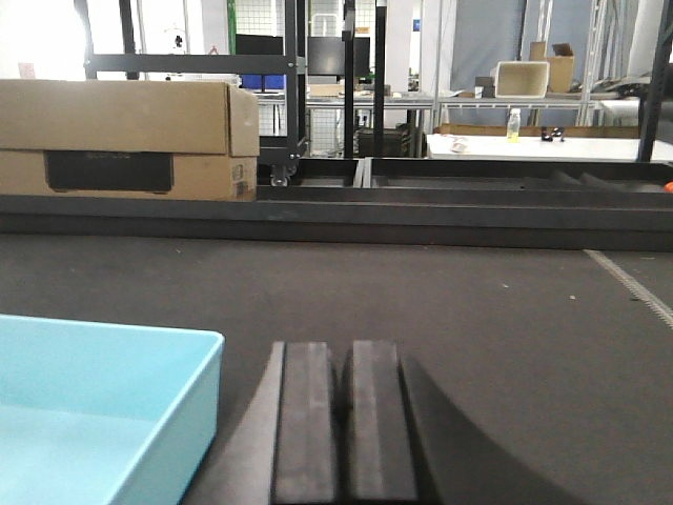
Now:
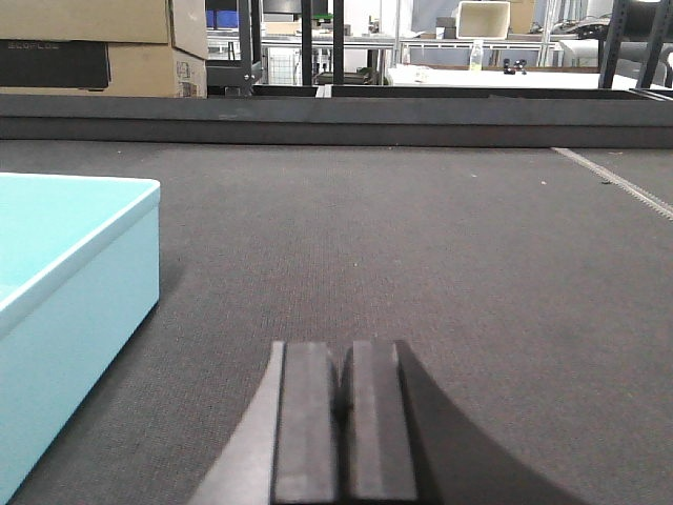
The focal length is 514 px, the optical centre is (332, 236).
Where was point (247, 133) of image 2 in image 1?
[293, 231]
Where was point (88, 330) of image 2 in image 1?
[164, 491]
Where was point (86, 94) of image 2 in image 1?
[152, 197]
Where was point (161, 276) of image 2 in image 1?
[218, 406]
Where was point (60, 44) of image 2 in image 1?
[131, 154]
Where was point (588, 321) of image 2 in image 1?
[604, 477]
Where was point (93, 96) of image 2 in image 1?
[157, 199]
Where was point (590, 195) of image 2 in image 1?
[617, 314]
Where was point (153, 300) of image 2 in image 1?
[212, 439]
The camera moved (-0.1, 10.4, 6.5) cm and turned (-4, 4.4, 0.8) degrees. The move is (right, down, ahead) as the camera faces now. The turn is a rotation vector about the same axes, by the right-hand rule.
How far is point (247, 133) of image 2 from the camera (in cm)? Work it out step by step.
Match in image 1: (293, 231)
Lens distortion: small
Without the rotation = (293, 231) rotated by (4, -4.4, -0.8) degrees = (252, 196)
Shift in y = 196 - 133 = 63 px
Pixels from centre = 196 - 236 = -40 px
Depth = (focal length · move down - pixels from centre · move ahead) / shift = (514 · 10.4 - (-40) · 6.5) / 63 = (5345.6 - (-260)) / 63 = 5605.6 / 63 = 89.0 cm
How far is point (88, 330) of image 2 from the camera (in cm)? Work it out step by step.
Match in image 1: (164, 491)
Lens distortion: small
Without the rotation = (164, 491) rotated by (4, -4.4, -0.8) degrees = (129, 457)
Shift in y = 457 - 330 = 127 px
Pixels from centre = 457 - 236 = 221 px
Depth = (focal length · move down - pixels from centre · move ahead) / shift = (514 · 10.4 - 221 · 6.5) / 127 = (5345.6 - 1436.5) / 127 = 3909.1 / 127 = 30.8 cm
